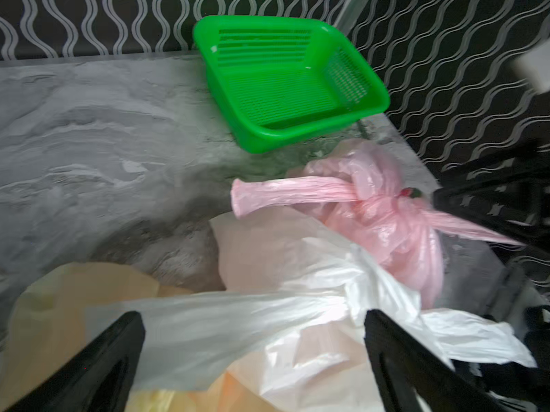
measured depth of the knot at pixel (373,194):
260 millimetres.
nearer item, pixel (7,240) vs pixel (147,137):
Pixel (7,240).
excess range of pixel (482,60) relative to pixel (8,146):
242 millimetres.
